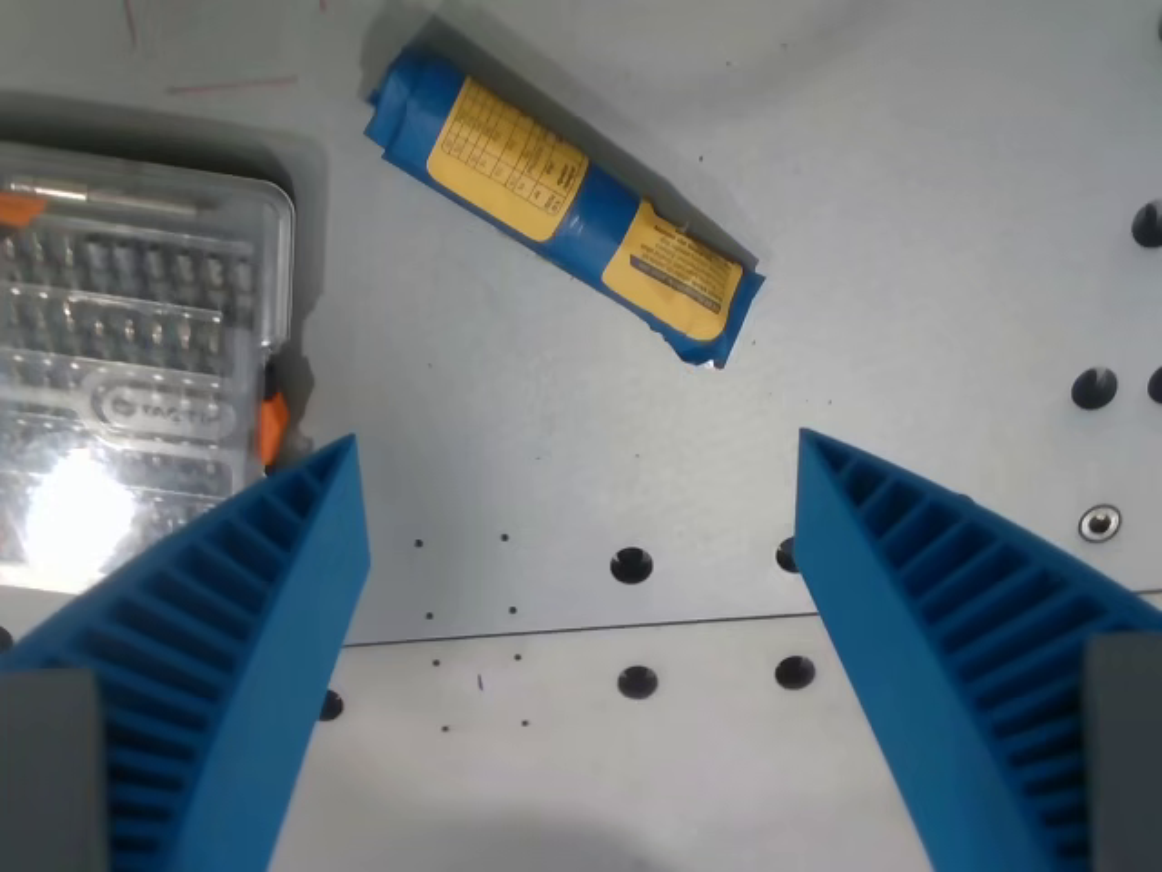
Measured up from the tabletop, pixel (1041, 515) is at 0 millimetres.
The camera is 401 millimetres above the tabletop.
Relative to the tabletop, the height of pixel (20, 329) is 24 millimetres.
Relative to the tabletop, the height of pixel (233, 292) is 20 millimetres.
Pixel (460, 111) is 28 millimetres above the tabletop.
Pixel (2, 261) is 25 millimetres above the tabletop.
